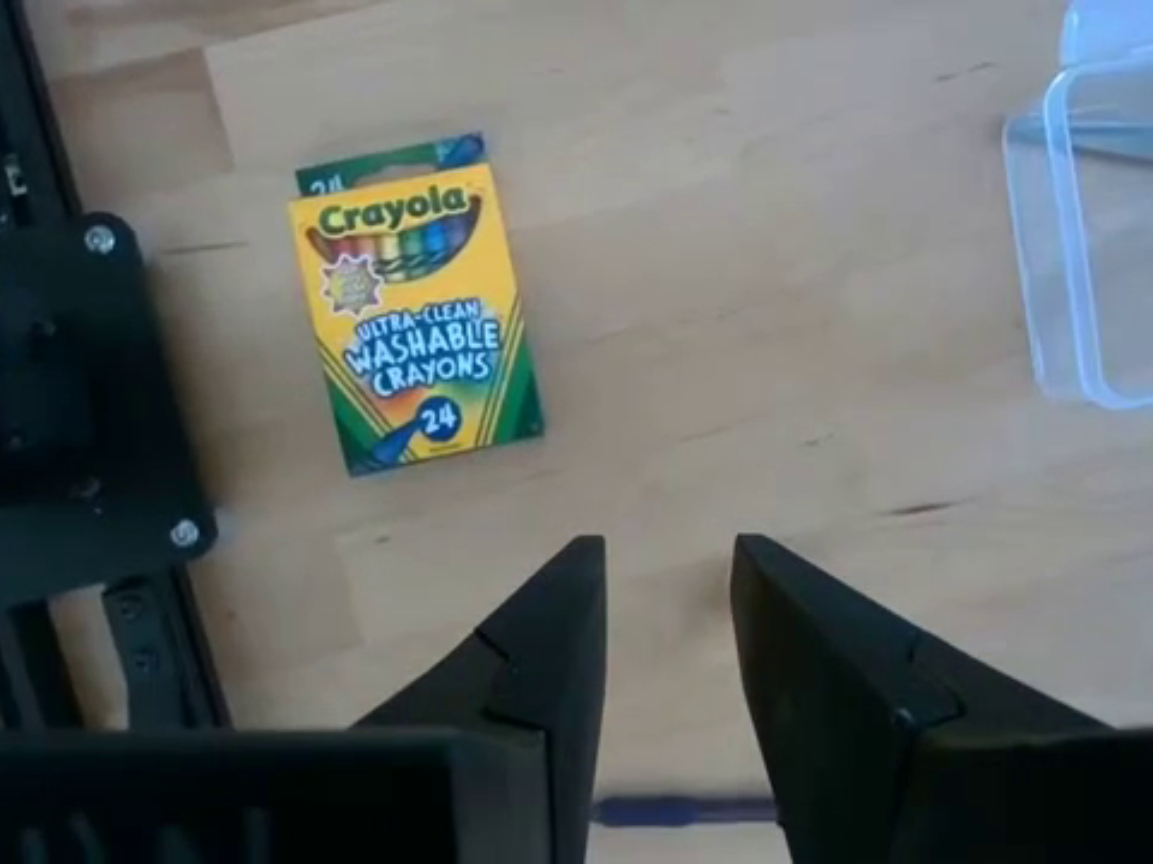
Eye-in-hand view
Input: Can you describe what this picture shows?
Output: A yellow and green box of Crayola washable crayons lies on a light wooden surface, with a clear plastic container at the right, black gripper fingers in front and black equipment at the left.
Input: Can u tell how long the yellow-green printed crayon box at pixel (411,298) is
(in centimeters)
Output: Around 12.1 centimetres
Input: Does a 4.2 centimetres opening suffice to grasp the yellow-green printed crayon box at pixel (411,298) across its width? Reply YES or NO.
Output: NO
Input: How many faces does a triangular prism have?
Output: Five faces
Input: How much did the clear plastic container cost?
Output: I can't tell its price from the photo.
